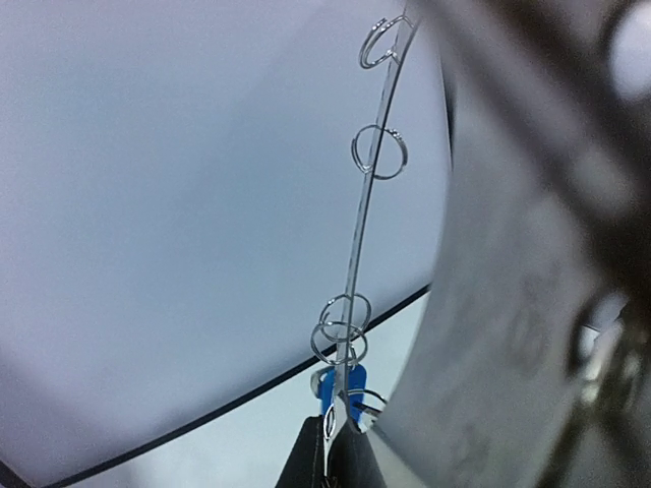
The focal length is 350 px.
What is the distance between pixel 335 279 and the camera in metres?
0.68

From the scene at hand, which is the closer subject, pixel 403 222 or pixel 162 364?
pixel 162 364

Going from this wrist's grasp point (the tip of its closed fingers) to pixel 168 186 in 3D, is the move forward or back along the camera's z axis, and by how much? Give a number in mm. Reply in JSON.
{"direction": "forward", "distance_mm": 385}

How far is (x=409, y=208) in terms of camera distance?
73.2 cm

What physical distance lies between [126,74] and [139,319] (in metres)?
0.37

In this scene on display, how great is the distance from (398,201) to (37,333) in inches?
28.24

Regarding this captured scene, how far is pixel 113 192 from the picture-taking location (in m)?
0.44

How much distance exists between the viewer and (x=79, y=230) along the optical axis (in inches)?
16.72

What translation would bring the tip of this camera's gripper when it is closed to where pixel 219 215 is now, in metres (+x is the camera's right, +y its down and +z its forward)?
(-0.156, -0.101, 0.436)

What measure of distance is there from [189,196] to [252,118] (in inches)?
6.10

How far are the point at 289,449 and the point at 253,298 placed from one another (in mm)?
267

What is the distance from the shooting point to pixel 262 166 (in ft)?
1.78

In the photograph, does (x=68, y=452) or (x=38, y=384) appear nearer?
(x=38, y=384)

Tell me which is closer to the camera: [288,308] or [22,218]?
[22,218]

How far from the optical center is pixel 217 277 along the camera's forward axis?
0.55 meters

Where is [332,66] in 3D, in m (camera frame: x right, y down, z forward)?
(0.025, -0.310, 0.552)

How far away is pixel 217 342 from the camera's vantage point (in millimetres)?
584

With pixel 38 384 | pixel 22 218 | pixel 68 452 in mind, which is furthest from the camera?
pixel 68 452

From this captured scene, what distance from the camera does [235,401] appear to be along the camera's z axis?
63.2 centimetres

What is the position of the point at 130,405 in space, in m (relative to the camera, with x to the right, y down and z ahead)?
(-0.338, 0.289, 0.524)

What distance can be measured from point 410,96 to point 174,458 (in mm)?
828

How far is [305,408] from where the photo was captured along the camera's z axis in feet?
1.88

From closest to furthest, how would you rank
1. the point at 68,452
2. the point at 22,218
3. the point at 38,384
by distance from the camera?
the point at 22,218 → the point at 38,384 → the point at 68,452

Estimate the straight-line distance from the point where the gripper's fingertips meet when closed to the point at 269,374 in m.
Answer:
0.61

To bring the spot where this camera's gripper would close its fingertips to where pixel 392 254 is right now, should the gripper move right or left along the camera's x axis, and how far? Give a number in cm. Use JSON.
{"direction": "right", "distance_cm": 15.8}

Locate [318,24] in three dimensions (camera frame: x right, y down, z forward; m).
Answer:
(0.002, -0.377, 0.516)

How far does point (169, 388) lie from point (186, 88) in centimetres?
50.5
